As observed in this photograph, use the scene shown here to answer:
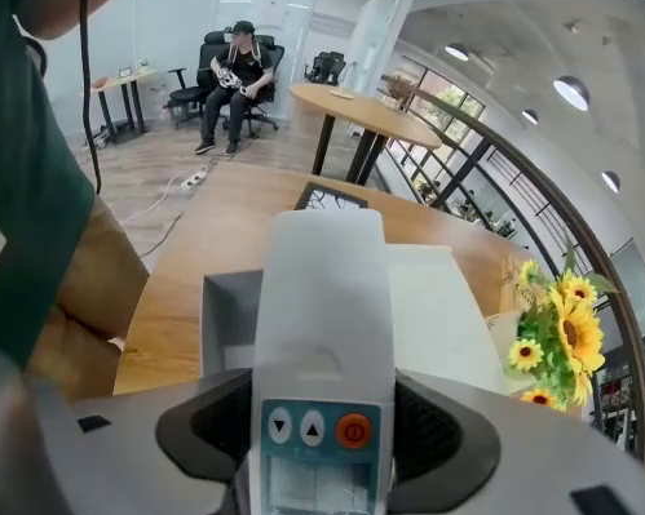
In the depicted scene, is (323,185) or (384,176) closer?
(323,185)

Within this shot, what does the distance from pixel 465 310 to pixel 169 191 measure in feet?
5.39

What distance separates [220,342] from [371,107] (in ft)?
4.38

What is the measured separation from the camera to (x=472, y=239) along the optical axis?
392 millimetres

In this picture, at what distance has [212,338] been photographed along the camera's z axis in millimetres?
141

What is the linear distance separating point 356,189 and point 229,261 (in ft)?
0.87

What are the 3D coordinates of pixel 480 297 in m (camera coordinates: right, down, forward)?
(0.287, 0.069, 0.293)

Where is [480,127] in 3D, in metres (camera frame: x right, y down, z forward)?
(0.988, -0.847, 0.914)

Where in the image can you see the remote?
(323, 331)

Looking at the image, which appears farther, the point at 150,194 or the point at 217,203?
the point at 150,194

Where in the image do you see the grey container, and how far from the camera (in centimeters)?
[229, 309], 17.4 centimeters

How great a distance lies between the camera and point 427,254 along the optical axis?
0.617ft

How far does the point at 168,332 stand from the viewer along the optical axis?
0.16 m

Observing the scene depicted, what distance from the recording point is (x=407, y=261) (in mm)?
177

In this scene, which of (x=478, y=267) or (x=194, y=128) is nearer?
(x=478, y=267)

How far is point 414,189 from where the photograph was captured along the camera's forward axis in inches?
68.10

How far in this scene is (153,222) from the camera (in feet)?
3.23

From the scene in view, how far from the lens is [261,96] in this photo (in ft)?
5.18

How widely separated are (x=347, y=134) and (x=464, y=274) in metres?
2.70
